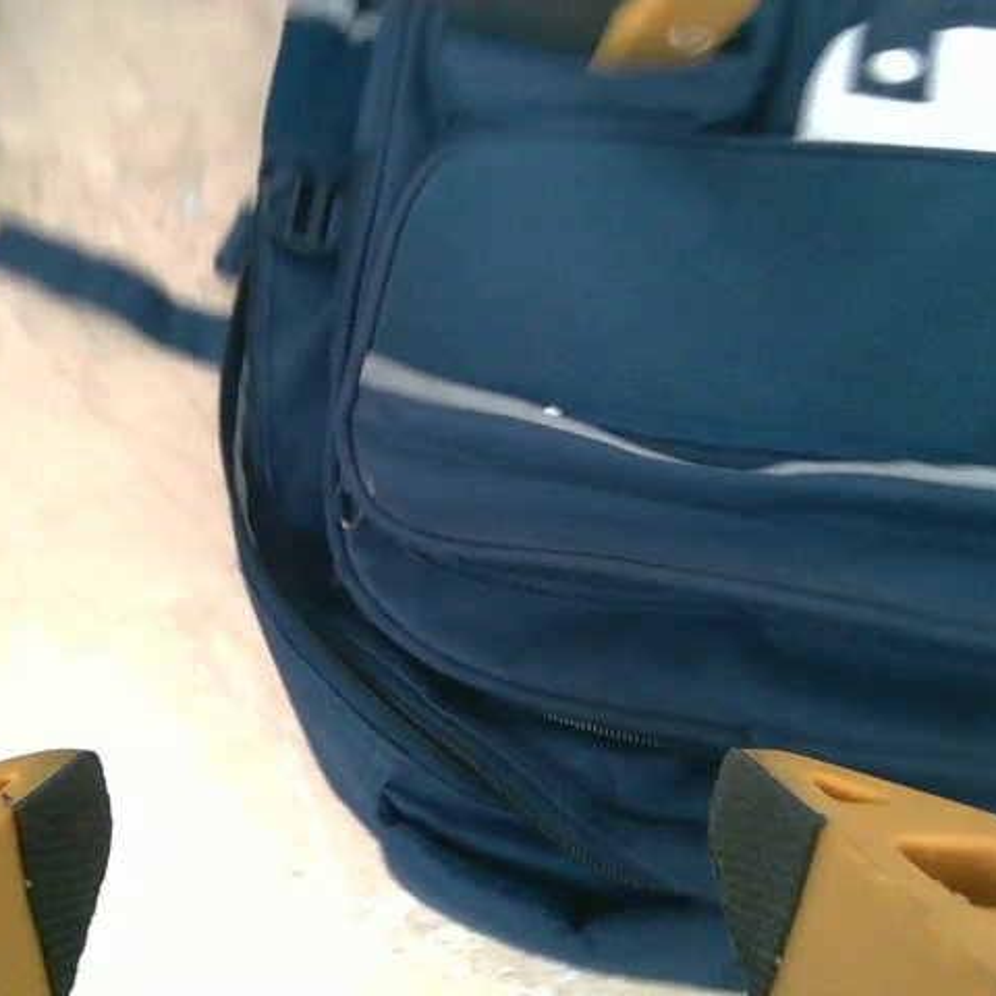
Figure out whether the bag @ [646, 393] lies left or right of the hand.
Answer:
right
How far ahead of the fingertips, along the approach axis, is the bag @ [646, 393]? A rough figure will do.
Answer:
Roughly 16 cm.
